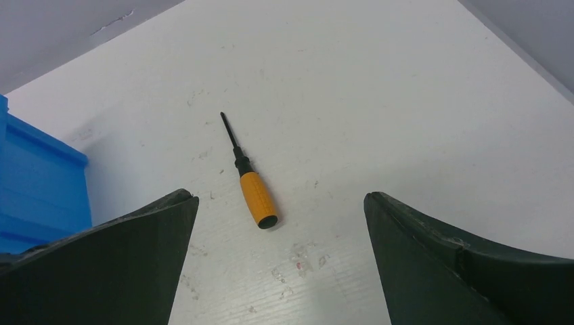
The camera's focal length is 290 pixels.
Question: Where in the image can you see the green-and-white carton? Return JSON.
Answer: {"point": null}

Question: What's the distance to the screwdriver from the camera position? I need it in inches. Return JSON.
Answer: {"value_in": 10.4}

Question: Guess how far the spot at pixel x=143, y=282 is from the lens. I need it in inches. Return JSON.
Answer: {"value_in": 3.8}

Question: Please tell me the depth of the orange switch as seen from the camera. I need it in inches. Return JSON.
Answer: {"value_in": null}

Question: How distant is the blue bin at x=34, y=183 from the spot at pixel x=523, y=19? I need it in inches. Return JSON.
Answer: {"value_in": 20.6}

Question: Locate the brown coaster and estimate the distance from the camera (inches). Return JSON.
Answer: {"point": null, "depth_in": null}

